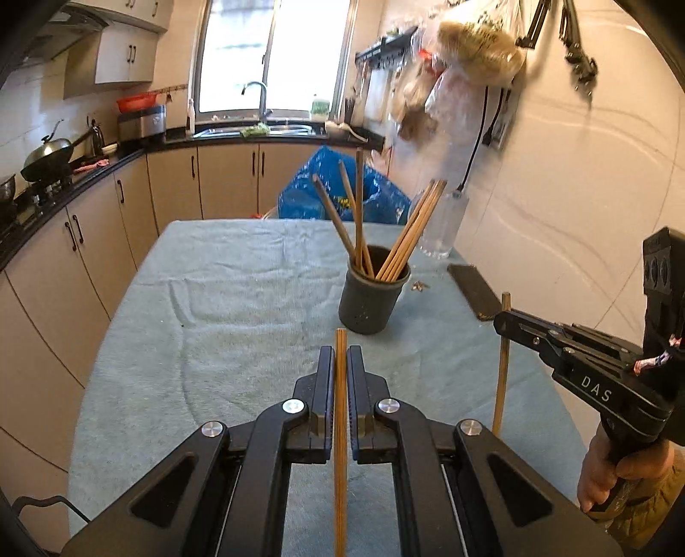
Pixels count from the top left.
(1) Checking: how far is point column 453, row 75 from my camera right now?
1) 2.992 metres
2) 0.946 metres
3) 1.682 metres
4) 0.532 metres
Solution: 4)
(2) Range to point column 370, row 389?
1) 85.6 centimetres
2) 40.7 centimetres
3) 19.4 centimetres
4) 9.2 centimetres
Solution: 4)
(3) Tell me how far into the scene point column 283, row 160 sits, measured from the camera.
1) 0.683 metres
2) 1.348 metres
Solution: 2)
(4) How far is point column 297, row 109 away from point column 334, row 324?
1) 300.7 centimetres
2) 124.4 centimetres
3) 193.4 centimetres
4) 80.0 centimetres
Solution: 3)
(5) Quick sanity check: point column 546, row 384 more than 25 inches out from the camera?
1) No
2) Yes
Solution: 1)
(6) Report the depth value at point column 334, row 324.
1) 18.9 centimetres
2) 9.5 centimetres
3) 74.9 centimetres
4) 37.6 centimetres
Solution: 4)
